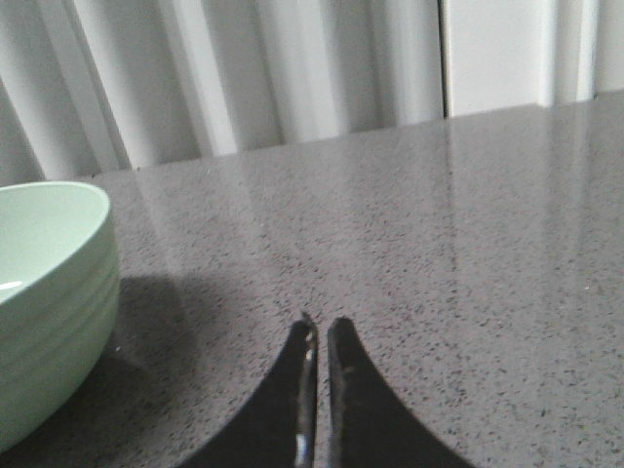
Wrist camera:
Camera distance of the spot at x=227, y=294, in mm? That's 336 mm.
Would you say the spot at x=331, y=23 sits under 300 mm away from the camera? no
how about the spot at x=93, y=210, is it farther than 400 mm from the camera no
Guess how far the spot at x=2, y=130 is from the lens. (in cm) 66 cm, roughly.
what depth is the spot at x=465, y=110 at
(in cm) The camera is 65 cm from the spot at x=465, y=110.
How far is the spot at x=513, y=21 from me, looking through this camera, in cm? The spot at x=513, y=21 sits about 59 cm away.
